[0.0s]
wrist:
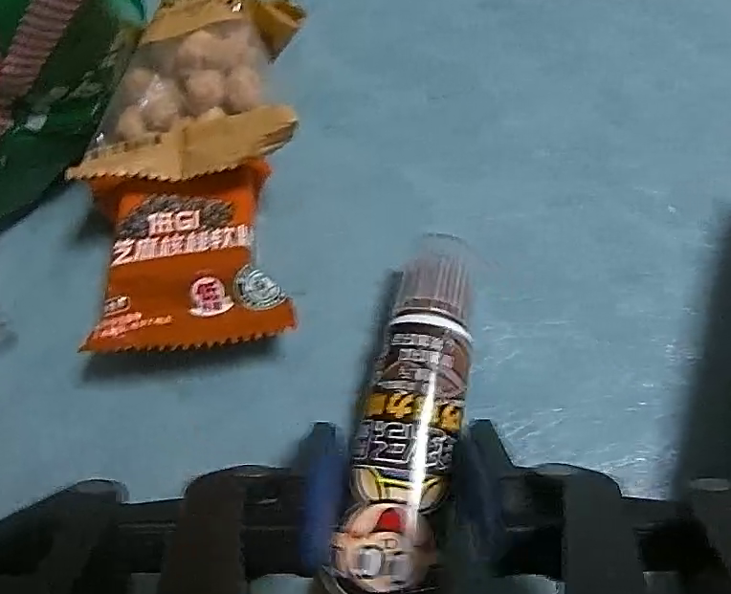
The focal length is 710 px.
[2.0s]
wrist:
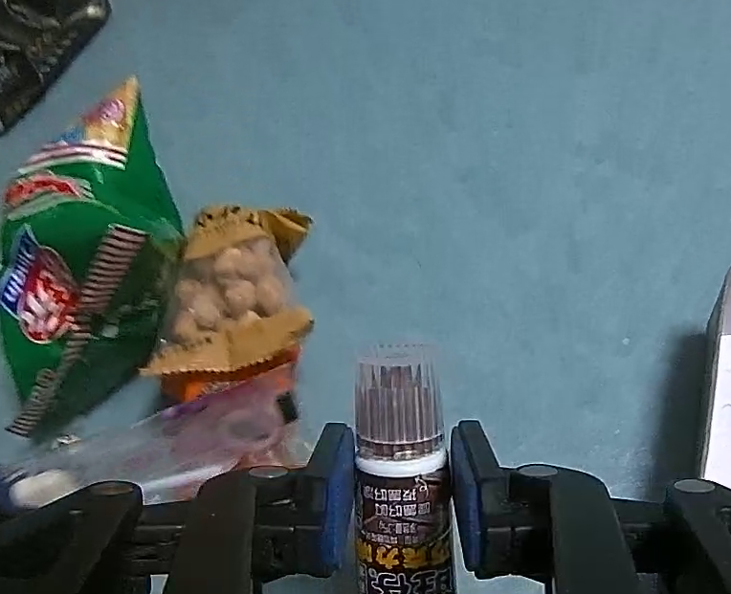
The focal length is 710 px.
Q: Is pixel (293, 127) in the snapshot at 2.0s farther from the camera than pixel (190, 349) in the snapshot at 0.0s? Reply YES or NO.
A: YES.
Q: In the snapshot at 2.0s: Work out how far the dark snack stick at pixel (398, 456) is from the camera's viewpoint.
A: Roughly 13.1 cm.
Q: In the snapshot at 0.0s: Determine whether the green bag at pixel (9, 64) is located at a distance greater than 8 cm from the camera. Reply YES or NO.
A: YES.
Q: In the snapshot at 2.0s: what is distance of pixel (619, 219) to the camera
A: Roughly 28.7 cm.
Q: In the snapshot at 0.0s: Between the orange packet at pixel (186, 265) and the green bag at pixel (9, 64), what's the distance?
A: Roughly 7.0 cm.
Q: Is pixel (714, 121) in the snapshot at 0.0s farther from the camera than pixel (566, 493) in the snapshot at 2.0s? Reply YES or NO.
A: YES.
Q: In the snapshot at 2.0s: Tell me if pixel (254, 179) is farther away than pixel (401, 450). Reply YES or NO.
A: YES.
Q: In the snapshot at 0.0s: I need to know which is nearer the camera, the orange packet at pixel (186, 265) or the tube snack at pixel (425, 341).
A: The tube snack.
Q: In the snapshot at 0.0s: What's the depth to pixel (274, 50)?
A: Roughly 21.8 cm.
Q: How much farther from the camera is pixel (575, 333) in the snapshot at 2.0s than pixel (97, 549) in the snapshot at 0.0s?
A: 18.2 cm.
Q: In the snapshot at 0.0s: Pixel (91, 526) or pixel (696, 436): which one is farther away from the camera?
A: Pixel (696, 436).
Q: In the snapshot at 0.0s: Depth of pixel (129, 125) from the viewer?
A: Roughly 18.5 cm.
